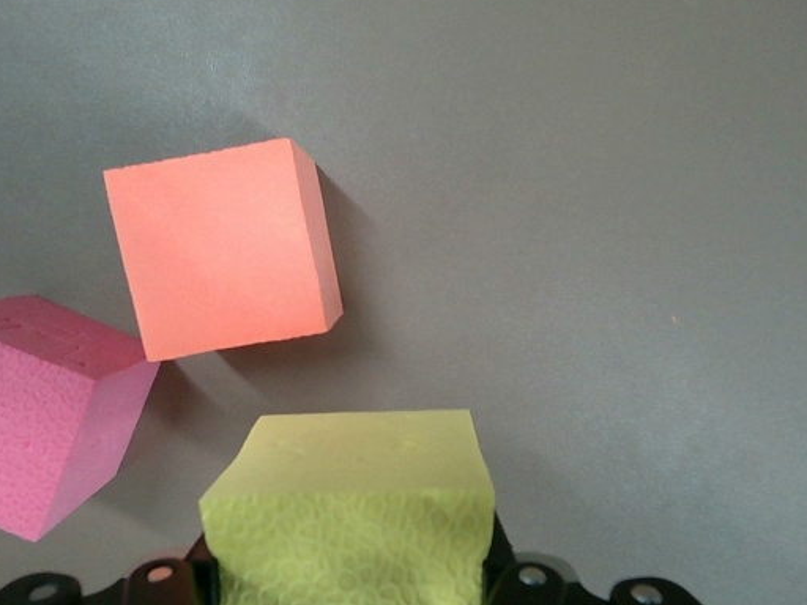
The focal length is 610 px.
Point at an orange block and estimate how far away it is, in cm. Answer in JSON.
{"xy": [224, 248], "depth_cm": 19.1}
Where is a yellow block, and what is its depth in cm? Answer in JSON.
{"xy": [352, 541], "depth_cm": 12.4}
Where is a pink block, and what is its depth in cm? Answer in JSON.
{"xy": [18, 410], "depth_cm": 19.6}
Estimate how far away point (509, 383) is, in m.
0.255
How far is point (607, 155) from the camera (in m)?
0.247
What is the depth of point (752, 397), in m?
0.255
